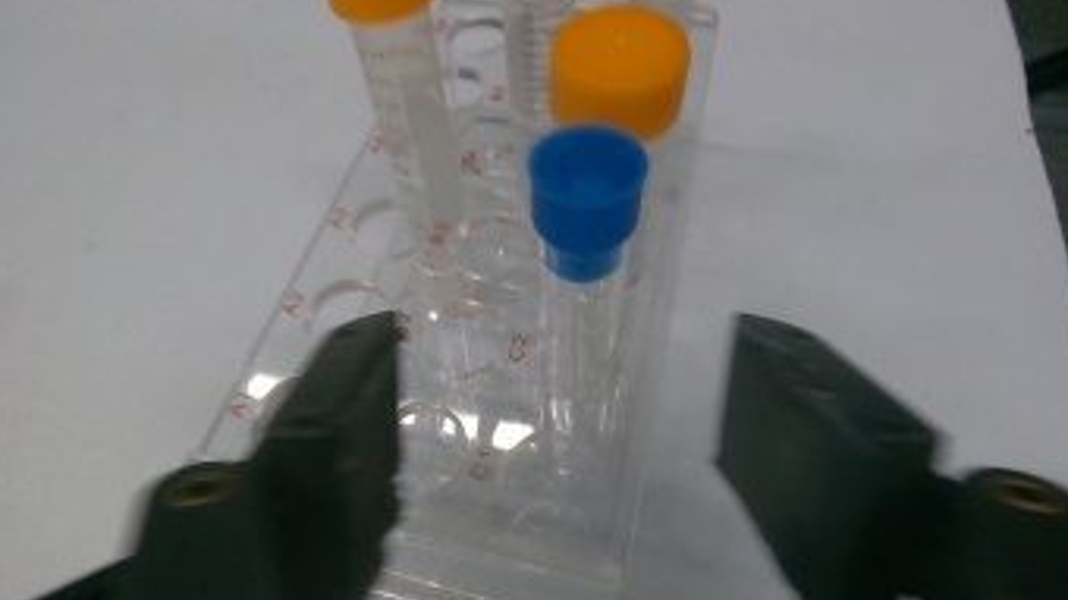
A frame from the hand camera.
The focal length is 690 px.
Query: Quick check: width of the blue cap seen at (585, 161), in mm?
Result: 14 mm
